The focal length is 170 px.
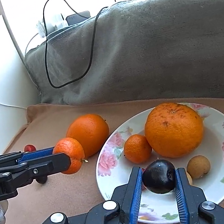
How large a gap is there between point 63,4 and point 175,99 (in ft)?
1.313

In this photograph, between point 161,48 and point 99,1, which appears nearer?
point 161,48

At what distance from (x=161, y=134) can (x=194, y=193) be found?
4.03 inches

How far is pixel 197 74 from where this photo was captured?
231mm

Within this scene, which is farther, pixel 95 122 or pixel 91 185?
pixel 95 122

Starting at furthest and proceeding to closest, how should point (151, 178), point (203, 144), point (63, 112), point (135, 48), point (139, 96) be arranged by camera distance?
point (63, 112) → point (139, 96) → point (135, 48) → point (203, 144) → point (151, 178)

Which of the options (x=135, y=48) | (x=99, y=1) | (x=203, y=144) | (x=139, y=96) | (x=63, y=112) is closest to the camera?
(x=203, y=144)

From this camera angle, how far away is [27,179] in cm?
13.4

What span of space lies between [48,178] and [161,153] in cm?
21.9

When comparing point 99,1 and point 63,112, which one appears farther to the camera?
point 99,1

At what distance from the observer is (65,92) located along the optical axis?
0.469 meters

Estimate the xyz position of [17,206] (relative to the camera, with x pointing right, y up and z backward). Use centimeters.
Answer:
(-19.7, -16.9, -26.3)

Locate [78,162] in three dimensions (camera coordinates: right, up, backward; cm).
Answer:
(-3.8, -5.3, -18.1)

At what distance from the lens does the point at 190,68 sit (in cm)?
22.9

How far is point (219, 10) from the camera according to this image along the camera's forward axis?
0.155 metres

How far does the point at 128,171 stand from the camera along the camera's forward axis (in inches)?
8.37

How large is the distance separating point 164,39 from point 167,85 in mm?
82

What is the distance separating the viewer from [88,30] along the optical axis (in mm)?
293

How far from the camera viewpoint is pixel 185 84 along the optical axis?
0.831ft

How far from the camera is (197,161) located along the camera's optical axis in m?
0.159

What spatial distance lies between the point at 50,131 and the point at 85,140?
0.207 m

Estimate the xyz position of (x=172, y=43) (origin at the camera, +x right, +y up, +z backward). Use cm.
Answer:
(7.9, 9.8, -21.7)

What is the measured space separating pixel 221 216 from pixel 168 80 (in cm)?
23.5
